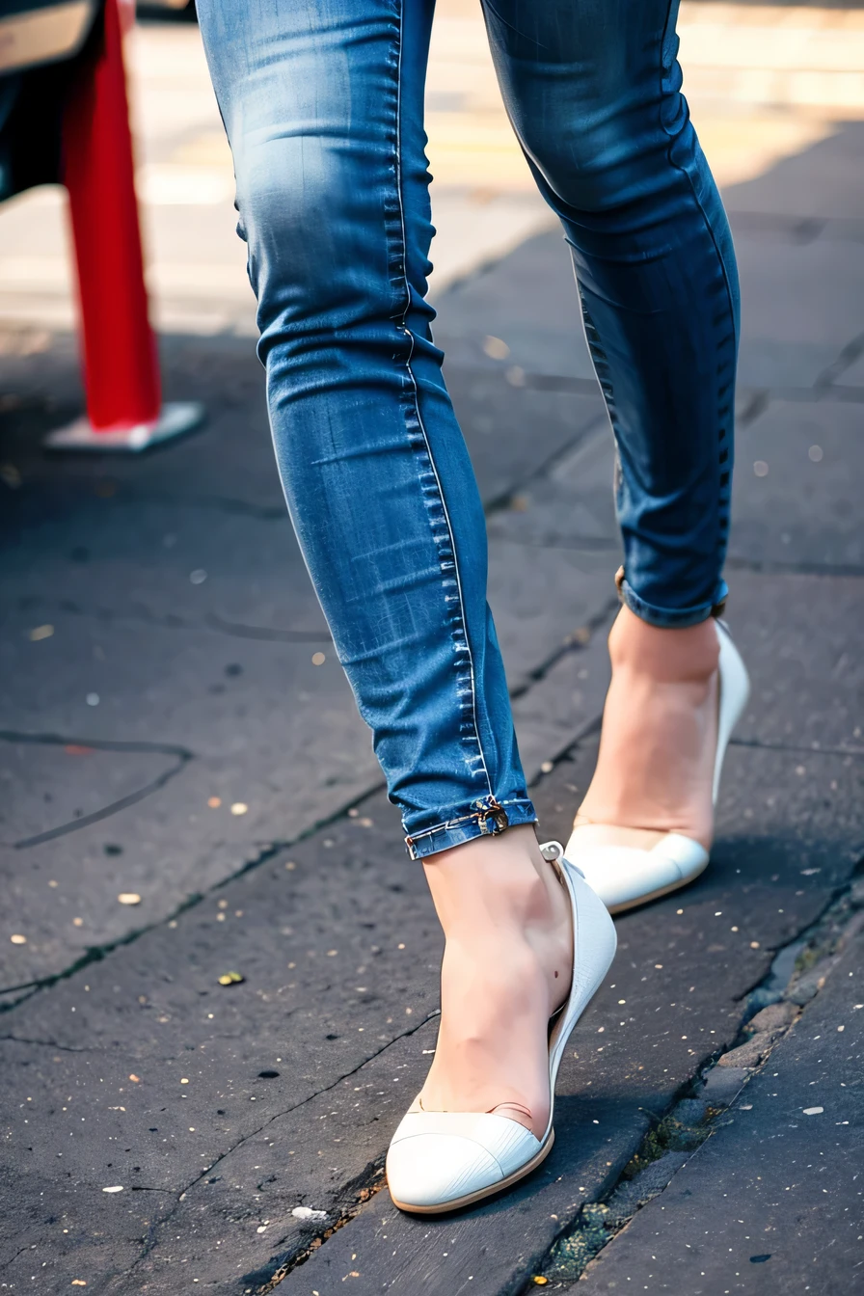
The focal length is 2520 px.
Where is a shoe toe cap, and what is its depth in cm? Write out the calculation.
Position in the image: (438, 1169)
Edges: (388, 1173), (499, 1165)
Apparent size = √((499 - 388)² + (1173 - 1165)²) = 111 px
True size ≈ 6.7 cm
Depth = focal length · true size / apparent size = 2520 · 6.7 / 111 = 152.1 cm
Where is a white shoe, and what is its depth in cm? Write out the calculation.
Position in the image: (489, 1137)
Edges: (426, 1212), (606, 908)
Apparent size = √((606 - 426)² + (1212 - 908)²) = 353 px
True size ≈ 21.1 cm
Depth = focal length · true size / apparent size = 2520 · 21.1 / 353 = 150.6 cm
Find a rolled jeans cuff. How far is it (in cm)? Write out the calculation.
Position in the image: (471, 824)
Edges: (407, 847), (532, 803)
Apparent size = √((532 - 407)² + (847 - 803)²) = 133 px
True size ≈ 8.0 cm
Depth = focal length · true size / apparent size = 2520 · 8.0 / 133 = 151.6 cm
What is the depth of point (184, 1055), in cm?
174.0
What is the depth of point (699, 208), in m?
1.719
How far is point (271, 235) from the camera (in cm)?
149.7
